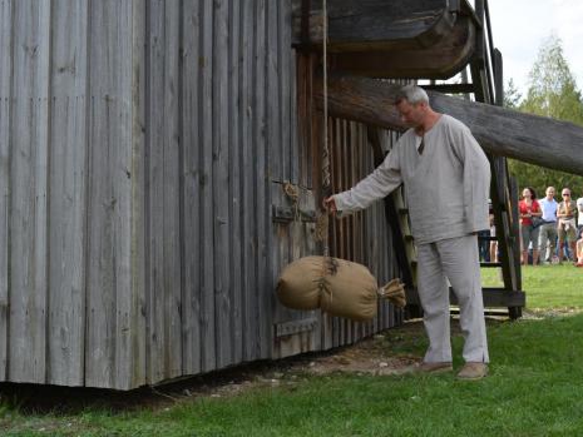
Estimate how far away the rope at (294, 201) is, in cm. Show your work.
Endpoints: (287, 181), (300, 220)
Actual size ≈ 32.9 cm
Size in the image = √((300 − 287)² + (220 − 181)²) = 41 px
Focal length ≈ 960 px
Depth = focal length × actual size ÷ size in the image = 960 × 32.9 ÷ 41 = 770.3 cm
